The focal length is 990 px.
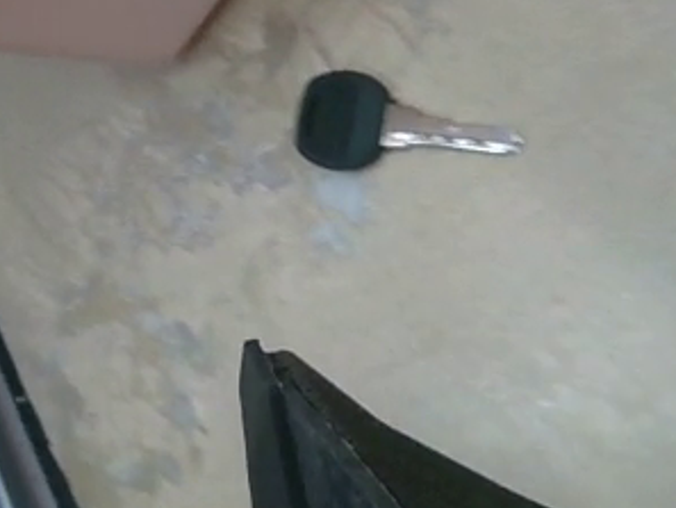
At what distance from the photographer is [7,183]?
0.375 meters

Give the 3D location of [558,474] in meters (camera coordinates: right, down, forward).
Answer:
(0.045, 0.047, 0.231)

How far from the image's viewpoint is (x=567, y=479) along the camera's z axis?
23.0cm

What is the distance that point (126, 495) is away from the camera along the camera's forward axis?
31.9 centimetres

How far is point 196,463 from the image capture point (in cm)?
30.0

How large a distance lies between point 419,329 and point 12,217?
190 mm

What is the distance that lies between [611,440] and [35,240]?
8.73 inches

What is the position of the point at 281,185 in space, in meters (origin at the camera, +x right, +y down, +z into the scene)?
(-0.017, -0.020, 0.286)

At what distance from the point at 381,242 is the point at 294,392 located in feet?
0.484

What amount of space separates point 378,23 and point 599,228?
0.265 ft

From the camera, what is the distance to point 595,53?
0.231 m

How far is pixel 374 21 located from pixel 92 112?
0.407 ft

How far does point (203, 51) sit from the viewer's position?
0.309 metres

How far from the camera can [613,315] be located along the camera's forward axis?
0.225 metres

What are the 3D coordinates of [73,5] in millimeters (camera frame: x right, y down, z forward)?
(-71, -67, 257)

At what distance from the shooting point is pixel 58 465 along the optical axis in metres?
0.343

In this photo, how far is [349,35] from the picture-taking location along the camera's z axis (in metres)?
0.273
